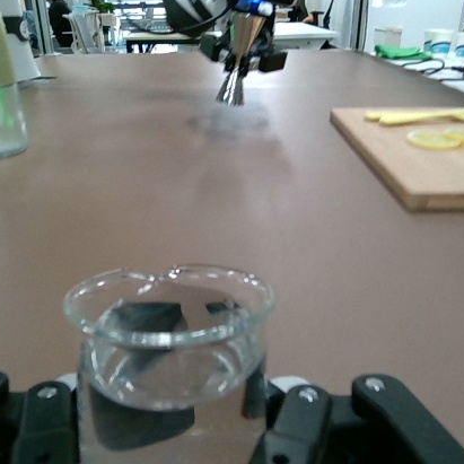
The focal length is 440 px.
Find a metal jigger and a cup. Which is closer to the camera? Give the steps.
Metal jigger: at (245, 24), depth ≈ 57.6 cm
Cup: at (169, 391), depth ≈ 9.8 cm
Comparison: 9.8 < 57.6
Closer to the camera: cup
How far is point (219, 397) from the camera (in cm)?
11.2
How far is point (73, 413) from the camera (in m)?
0.110
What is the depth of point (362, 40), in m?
1.603
